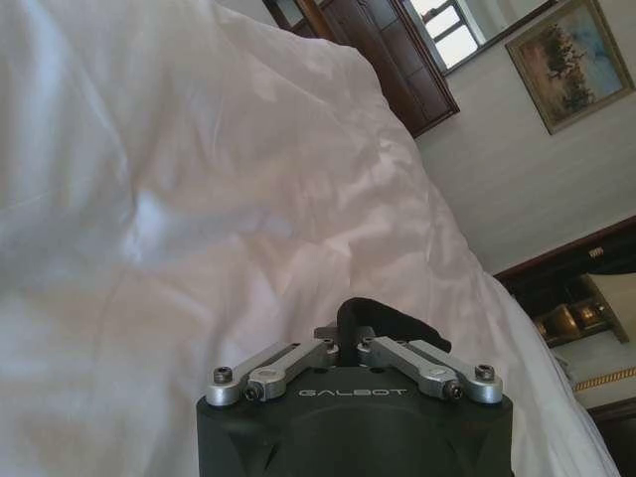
Operator: depth from camera for the spot at pixel x=357, y=226
Use centimetres.
Robot: 50.6
Operator: Taking depth into account, what's the distance between the spot at pixel x=569, y=431 and the spot at pixel x=116, y=281 in centimetres?
Robot: 120.6
Operator: What's the camera's distance to the spot at pixel x=506, y=41 in centimetres?
Robot: 288.0
Operator: What's farther from the viewpoint: the spot at pixel x=597, y=169 or the spot at pixel x=232, y=308?
Robot: spot at pixel x=597, y=169
Operator: For this image, determine the depth of the spot at pixel x=569, y=431. Use centimetres.
Robot: 101.2
